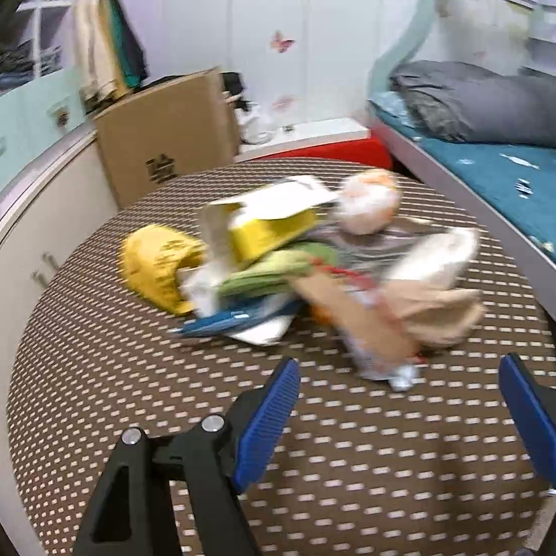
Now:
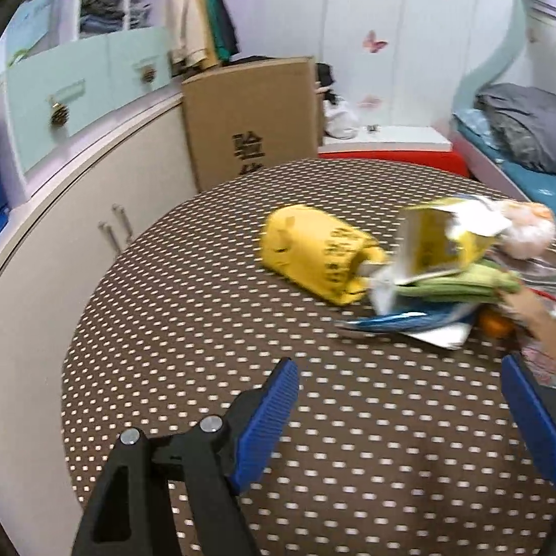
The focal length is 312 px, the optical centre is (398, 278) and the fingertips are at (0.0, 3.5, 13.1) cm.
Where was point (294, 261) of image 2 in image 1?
[144, 280]
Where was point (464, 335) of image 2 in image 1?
[283, 328]
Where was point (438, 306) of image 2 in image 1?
[252, 302]
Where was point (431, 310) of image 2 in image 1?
[245, 307]
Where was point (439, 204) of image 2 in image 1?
[237, 197]
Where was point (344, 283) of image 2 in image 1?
[177, 293]
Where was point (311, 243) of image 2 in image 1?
[148, 261]
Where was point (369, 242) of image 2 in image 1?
[196, 248]
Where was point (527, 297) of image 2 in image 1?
[320, 278]
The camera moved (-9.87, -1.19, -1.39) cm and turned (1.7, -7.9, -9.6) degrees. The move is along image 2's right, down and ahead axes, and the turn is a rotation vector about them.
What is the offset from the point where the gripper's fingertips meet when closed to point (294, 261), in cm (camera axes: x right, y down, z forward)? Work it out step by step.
Match in image 1: (144, 280)
Lens distortion: too large to triangulate
Depth by eye ≈ 23.6 cm
Right of the camera ≈ -8.2 cm
Down from the camera ≈ -1.3 cm
From the fingertips = (right, down, depth) - fingertips = (-8.2, -1.3, 23.6) - (0.0, 3.5, 13.1) = (-8.2, -4.8, 10.5) cm
Would the fingertips close on that exact spot? no
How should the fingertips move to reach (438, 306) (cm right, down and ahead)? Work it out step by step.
Match in image 1: (252, 302)
Lens distortion: too large to triangulate
Depth by eye ≈ 21.3 cm
Right of the camera = (x - centre x) · depth / focal length = (438 - 398) · 21.3 / 312 = 2.7 cm
Down from the camera = (y - centre y) · depth / focal length = (306 - 278) · 21.3 / 312 = 1.9 cm
From the fingertips = (right, down, depth) - fingertips = (2.7, 1.9, 21.3) - (0.0, 3.5, 13.1) = (2.7, -1.6, 8.2) cm
Would the fingertips close on that exact spot? no
